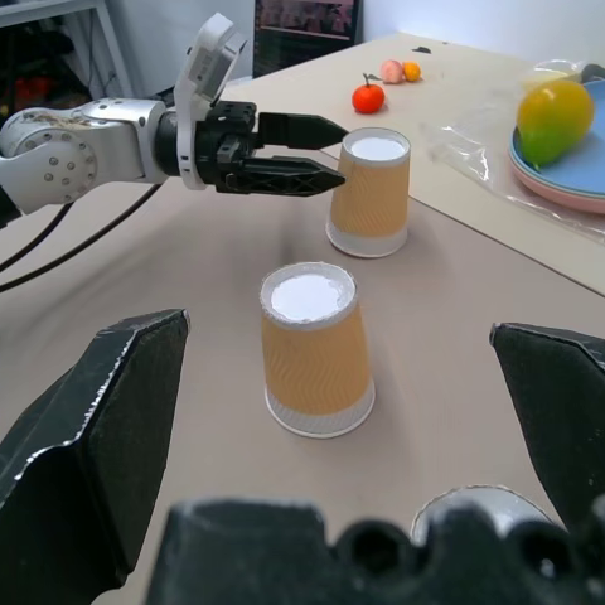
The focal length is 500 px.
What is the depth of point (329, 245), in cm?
44.4
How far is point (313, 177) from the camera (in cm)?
35.2
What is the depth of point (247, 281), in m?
0.415
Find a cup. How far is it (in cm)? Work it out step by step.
Position in the image: (320, 390)
Edges: (311, 262), (323, 438)
Size in the image = √((323 - 311)² + (438 - 262)²) = 176 px
Physical size ≈ 10.4 cm
Depth = focal length × physical size / size in the image = 500 × 10.4 / 176 = 29.5 cm
